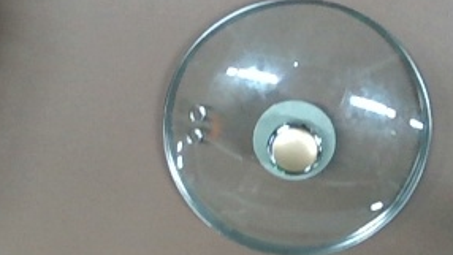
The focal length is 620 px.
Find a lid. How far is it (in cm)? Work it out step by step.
Pixel: (300, 122)
Opposite edges: (163, 126), (430, 126)
Apparent span = 430 − 163 = 267 px
Real span ≈ 24.1 cm
Depth = focal length × real span ÷ apparent span = 620 × 24.1 ÷ 267 = 56.0 cm
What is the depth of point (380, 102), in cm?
55.1
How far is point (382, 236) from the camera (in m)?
0.574
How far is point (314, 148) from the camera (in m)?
0.505
